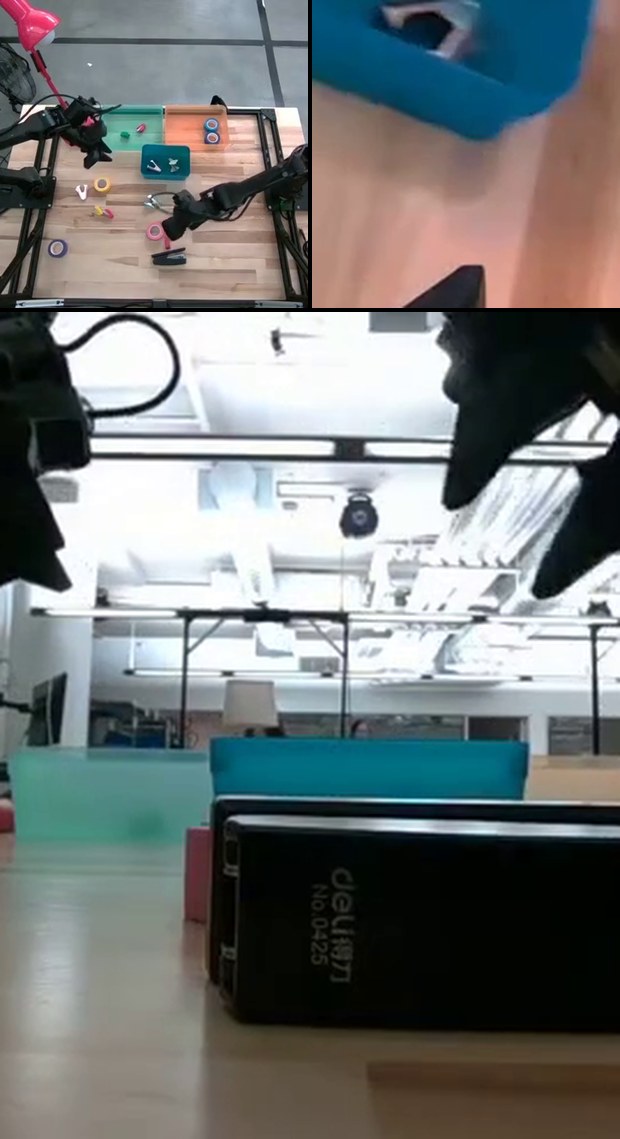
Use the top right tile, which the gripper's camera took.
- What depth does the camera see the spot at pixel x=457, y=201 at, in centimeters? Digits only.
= 29.0
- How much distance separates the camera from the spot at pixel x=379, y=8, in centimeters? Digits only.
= 29.7
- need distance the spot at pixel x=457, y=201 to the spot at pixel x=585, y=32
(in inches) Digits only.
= 3.7
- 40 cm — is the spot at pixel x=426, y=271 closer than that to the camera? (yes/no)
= yes
